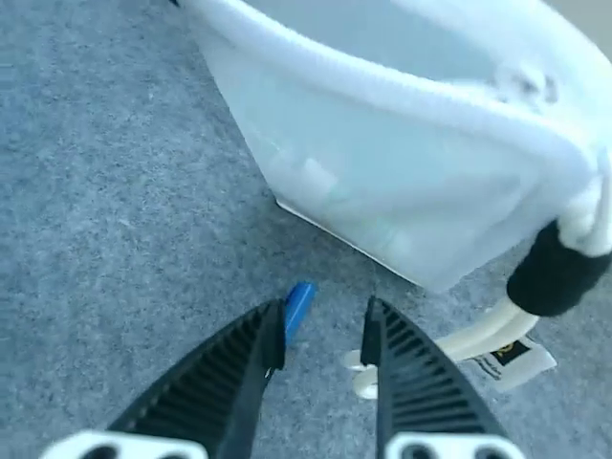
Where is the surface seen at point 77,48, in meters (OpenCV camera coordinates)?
(-0.191, -0.145, 0.344)

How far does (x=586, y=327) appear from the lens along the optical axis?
0.930 feet

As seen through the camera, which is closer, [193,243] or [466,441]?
[466,441]

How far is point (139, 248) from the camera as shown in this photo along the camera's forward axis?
25.9 cm

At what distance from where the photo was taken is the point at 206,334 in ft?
0.781

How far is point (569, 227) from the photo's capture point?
0.353 ft

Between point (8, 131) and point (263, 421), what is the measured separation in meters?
0.253

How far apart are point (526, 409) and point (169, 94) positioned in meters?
0.323

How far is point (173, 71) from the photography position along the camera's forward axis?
0.349 m

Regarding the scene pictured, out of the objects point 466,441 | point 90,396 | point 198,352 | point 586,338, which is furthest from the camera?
point 586,338

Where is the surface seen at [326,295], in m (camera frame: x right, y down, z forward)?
(0.005, 0.040, 0.262)

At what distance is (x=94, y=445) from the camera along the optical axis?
0.072m

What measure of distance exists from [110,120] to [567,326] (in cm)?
34.2

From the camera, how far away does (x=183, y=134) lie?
314 millimetres

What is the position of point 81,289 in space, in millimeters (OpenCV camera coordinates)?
(-131, 33, 240)

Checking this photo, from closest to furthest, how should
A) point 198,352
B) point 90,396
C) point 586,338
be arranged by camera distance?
point 198,352 < point 90,396 < point 586,338

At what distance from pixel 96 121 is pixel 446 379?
30.2cm

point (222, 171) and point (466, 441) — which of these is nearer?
point (466, 441)

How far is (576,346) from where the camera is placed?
0.898 ft

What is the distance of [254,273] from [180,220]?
60 mm

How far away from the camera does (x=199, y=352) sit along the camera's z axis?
10.1 centimetres

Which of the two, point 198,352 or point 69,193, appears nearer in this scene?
point 198,352

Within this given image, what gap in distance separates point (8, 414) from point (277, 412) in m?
0.127
